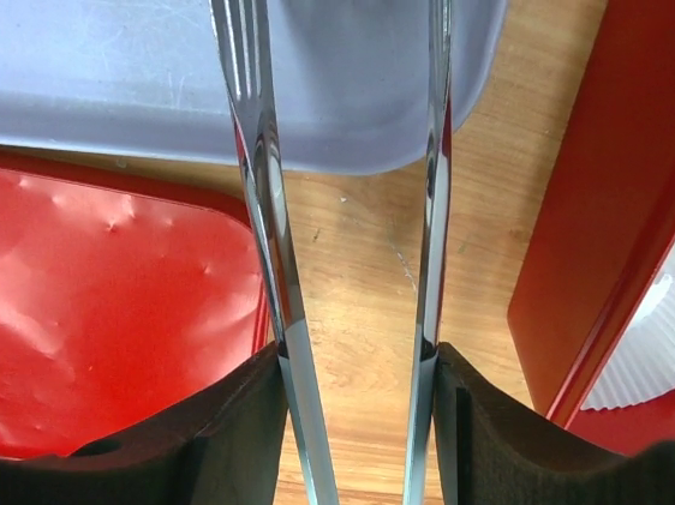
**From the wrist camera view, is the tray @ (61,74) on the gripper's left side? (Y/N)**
Y

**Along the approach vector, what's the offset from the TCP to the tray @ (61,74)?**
4.9 centimeters

